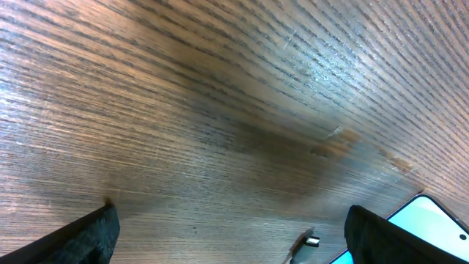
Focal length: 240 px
Looking at the image, is the phone situated on the gripper's left or right? Tell me briefly.
Looks like right.
tcp to the phone along the approach axis, how far
Tell me briefly.
Around 2.4 in to go.
